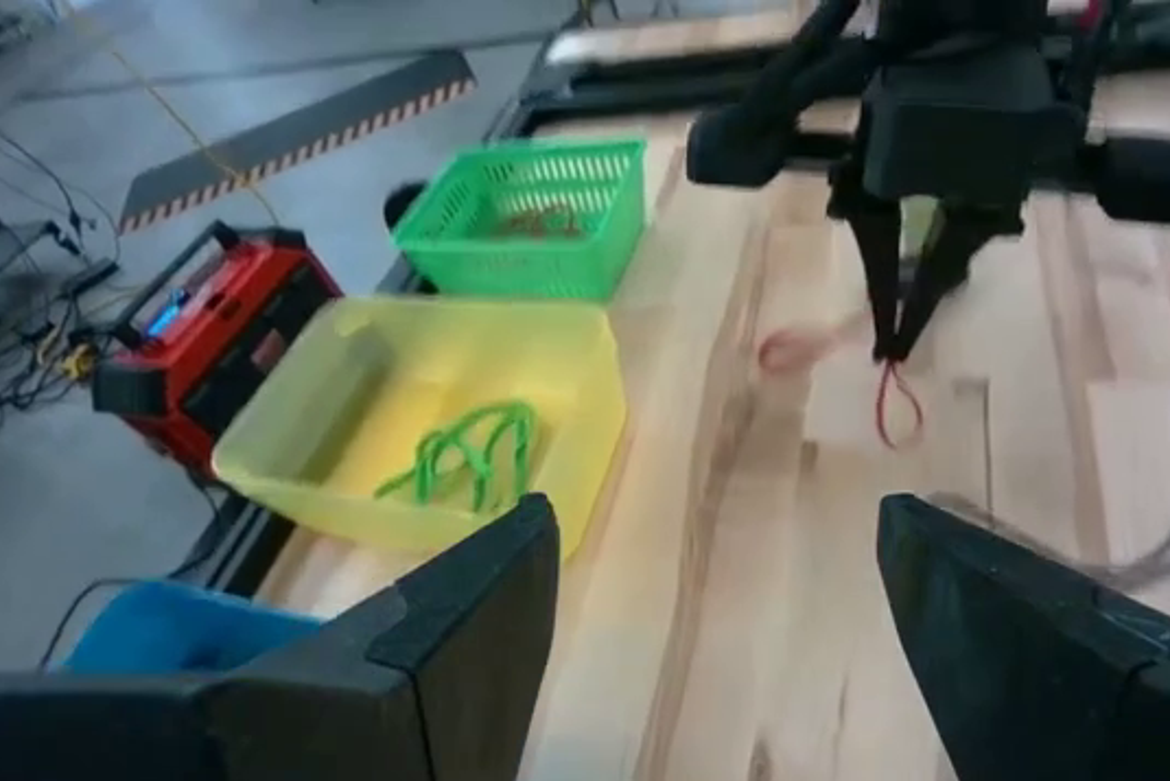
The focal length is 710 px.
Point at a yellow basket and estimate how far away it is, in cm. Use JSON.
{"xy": [445, 416], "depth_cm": 42.2}
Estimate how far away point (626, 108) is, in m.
0.60
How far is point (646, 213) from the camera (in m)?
0.51
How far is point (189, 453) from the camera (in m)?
1.47
